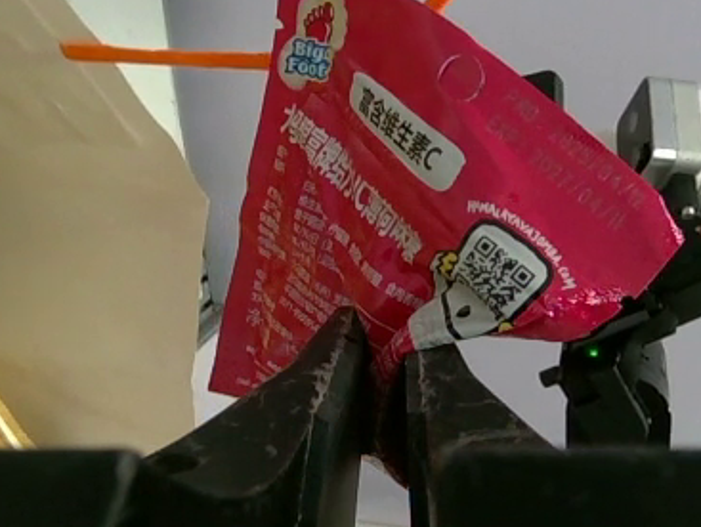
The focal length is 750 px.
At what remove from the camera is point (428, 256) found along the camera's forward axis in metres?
0.117

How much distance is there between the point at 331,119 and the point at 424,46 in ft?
0.067

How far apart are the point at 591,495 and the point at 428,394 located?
0.065 meters

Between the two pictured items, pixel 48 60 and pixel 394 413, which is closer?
pixel 394 413

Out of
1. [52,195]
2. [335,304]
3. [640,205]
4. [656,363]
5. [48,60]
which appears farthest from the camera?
[656,363]

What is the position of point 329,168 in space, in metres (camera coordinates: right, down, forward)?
(-0.003, -0.016, 0.128)

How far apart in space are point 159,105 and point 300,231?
2.033ft

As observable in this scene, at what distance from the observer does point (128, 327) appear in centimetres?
24.7

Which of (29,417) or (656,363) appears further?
(656,363)

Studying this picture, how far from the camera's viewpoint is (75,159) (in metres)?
0.232

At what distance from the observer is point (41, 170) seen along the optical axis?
0.234 metres

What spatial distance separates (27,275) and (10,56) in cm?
7.4

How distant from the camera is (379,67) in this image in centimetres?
12.2

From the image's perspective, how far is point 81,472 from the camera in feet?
0.115

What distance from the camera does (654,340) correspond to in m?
0.402

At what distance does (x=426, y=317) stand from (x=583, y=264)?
0.083 ft

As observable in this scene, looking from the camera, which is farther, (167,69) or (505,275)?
(167,69)

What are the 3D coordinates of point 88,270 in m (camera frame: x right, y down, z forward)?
(-0.082, 0.002, 0.245)

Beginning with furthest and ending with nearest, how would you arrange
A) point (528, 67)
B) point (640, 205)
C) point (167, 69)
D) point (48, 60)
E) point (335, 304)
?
point (167, 69)
point (528, 67)
point (48, 60)
point (335, 304)
point (640, 205)

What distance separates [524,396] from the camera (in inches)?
29.81

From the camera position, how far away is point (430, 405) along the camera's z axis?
0.093m

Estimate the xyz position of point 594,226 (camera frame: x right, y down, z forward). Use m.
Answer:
(0.036, -0.006, 0.108)
